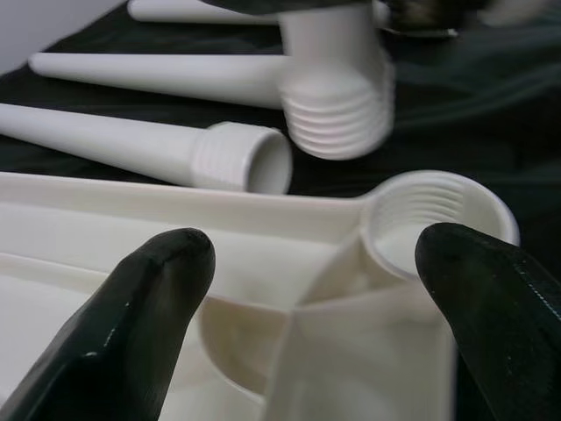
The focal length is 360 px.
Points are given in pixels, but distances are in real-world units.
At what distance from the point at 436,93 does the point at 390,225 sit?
134mm

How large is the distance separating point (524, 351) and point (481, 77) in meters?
0.23

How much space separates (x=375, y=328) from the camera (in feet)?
0.45

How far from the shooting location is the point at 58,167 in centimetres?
26.2

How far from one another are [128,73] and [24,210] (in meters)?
0.14

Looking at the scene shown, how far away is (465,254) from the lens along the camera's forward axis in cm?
8.0

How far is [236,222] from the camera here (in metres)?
0.17

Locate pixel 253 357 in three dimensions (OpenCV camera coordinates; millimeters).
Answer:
(-12, 56, 135)

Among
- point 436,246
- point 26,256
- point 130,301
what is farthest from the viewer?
point 26,256

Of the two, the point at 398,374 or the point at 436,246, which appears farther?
the point at 398,374

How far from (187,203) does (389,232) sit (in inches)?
3.81

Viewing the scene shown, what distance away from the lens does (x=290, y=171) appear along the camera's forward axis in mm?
211

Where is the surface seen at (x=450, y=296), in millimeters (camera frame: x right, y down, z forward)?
(40, 21, 87)

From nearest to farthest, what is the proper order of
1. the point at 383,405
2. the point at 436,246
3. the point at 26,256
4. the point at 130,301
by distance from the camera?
1. the point at 130,301
2. the point at 436,246
3. the point at 383,405
4. the point at 26,256

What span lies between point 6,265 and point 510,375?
0.25m

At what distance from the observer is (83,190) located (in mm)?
204

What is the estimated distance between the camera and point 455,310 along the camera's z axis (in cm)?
8.5

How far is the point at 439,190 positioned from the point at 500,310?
84 mm

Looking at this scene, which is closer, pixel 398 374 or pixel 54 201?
pixel 398 374

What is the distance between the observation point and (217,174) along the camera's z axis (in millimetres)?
177

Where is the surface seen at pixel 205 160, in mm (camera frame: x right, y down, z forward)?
(-41, -25, 183)

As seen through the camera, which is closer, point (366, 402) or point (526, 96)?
point (366, 402)

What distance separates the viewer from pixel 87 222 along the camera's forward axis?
211 millimetres
